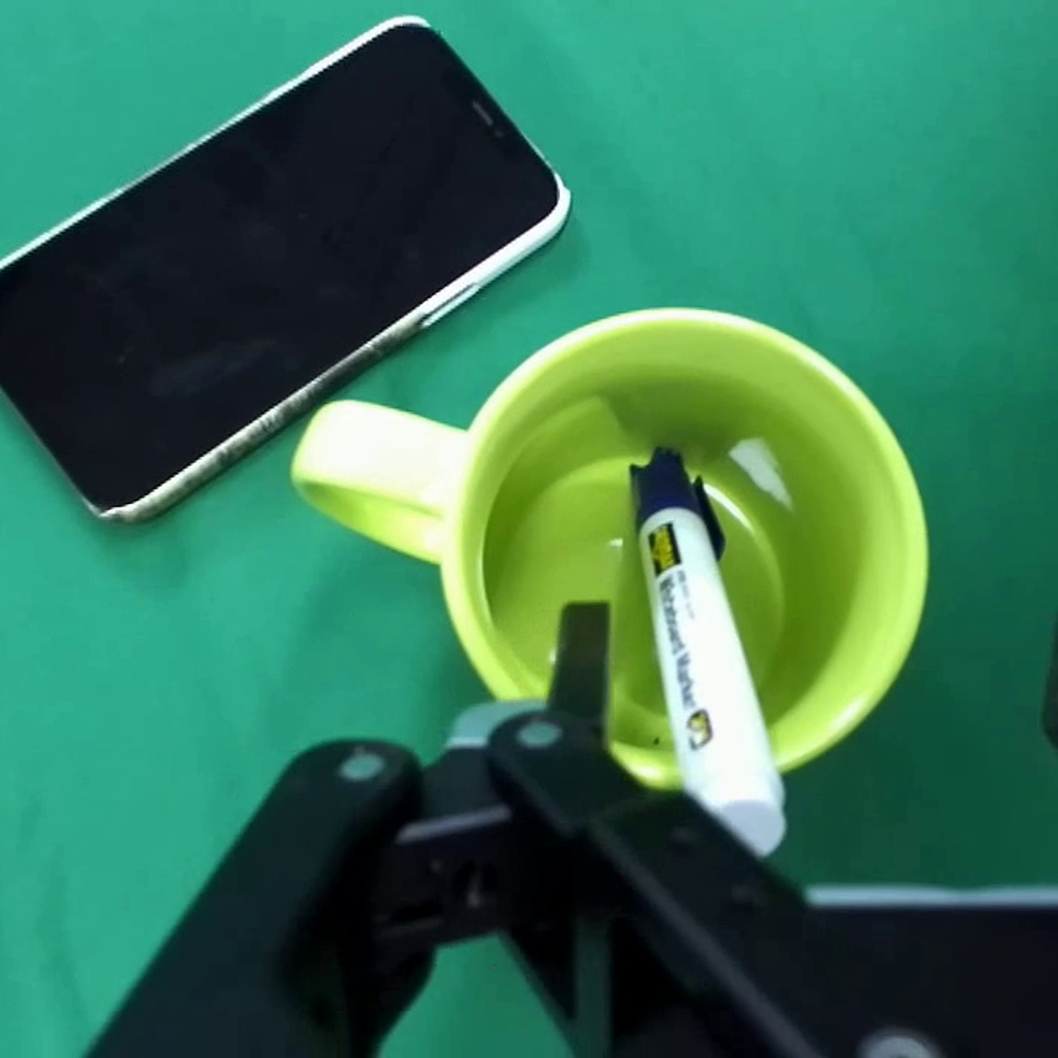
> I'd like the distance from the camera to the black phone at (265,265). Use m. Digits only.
0.278
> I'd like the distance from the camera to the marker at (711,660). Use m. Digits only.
0.186
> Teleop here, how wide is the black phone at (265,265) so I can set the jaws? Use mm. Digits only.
75
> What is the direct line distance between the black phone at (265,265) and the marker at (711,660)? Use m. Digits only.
0.170
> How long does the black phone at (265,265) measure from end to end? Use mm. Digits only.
146
